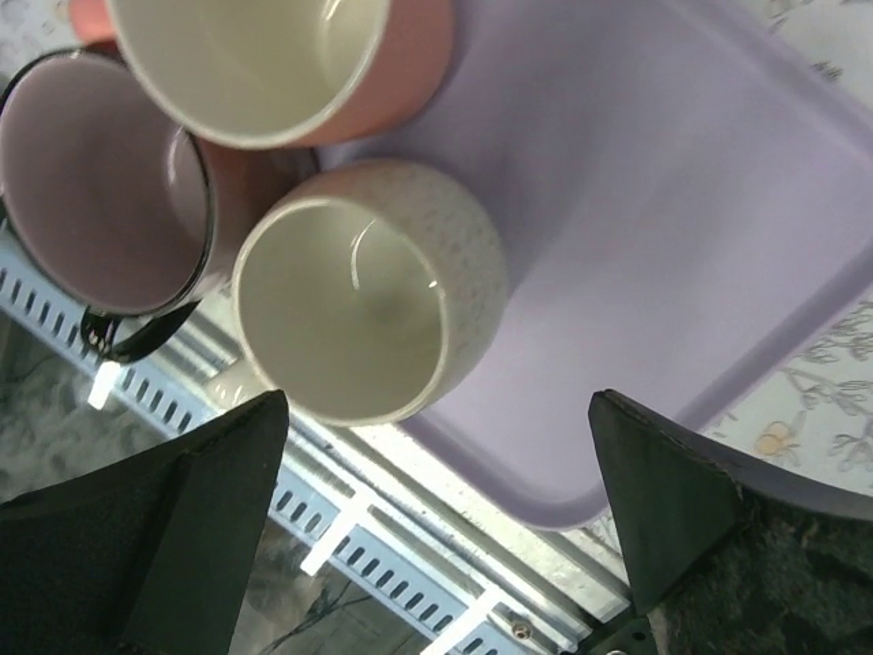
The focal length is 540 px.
Exercise: find the lateral displacement from the fingertips to the lavender tray at column 654, row 205. Give it in mm. A rough figure will do.

Right by 87mm

how far left or right do the fingers have to go to be in line with the pink cup at column 280, row 62
Give it in mm. A rough figure will do.

Left by 54mm

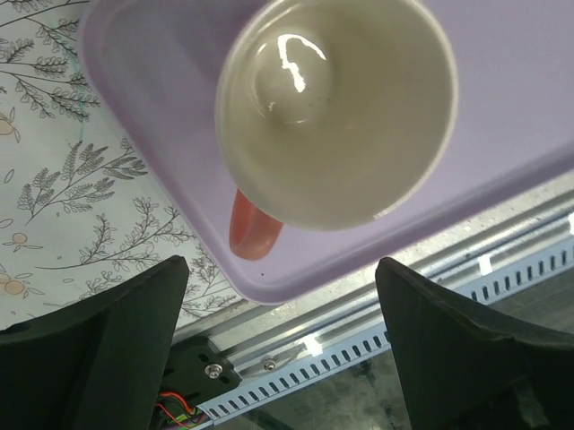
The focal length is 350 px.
Exercise: find the lateral displacement from the fingertips to the lavender tray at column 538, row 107. Give it in mm. A rough figure will do.

Right by 176mm

how far left or right do the fingers have to go to be in line with the pink cup
Give it in mm. A rough figure will do.

Right by 30mm

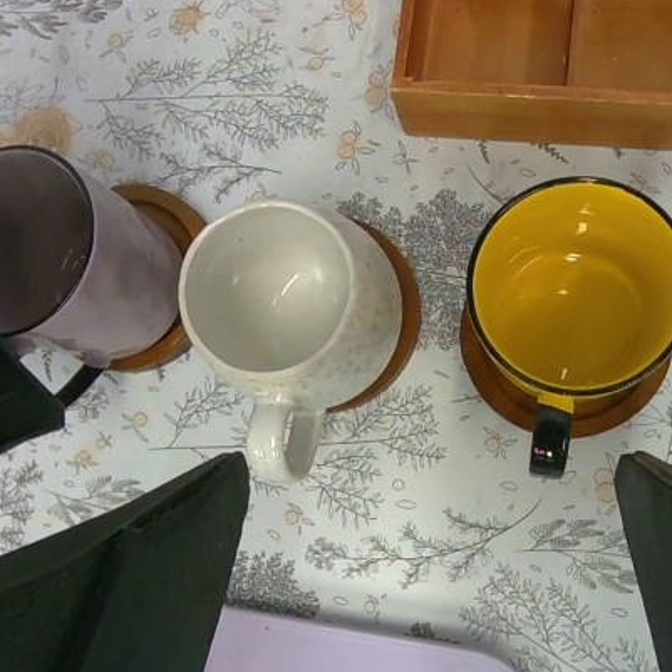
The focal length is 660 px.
Exercise: find the lateral displacement from the fingertips to the coaster at column 178, row 208. Give it in mm. A rough figure will do.

Left by 147mm

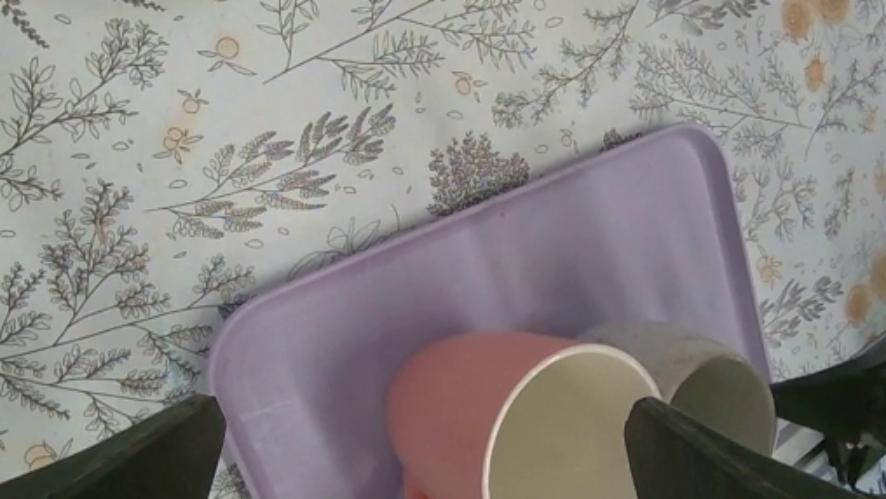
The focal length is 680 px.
Exercise: find the lateral displacement from the fingertips to the pink cup at column 522, row 470. Give it in mm. A rough figure will do.

Right by 38mm

